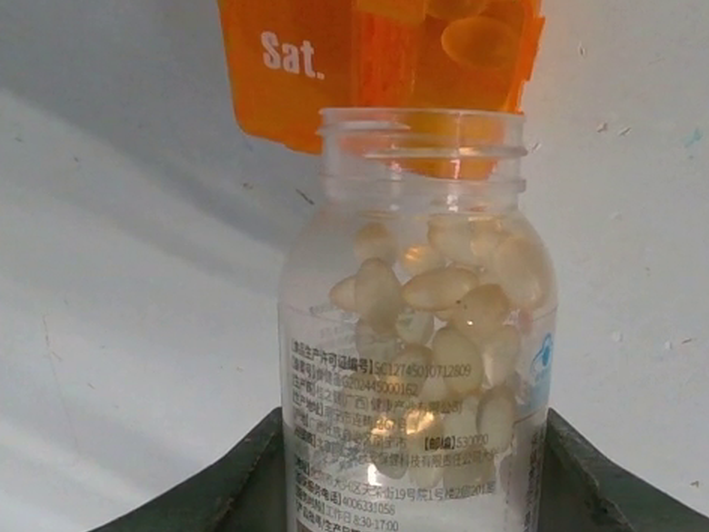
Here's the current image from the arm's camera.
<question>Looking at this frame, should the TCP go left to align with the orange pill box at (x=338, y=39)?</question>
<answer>yes</answer>
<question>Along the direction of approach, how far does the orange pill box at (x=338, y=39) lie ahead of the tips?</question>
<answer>33 mm</answer>
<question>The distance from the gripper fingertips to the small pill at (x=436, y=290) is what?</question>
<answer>58 mm</answer>
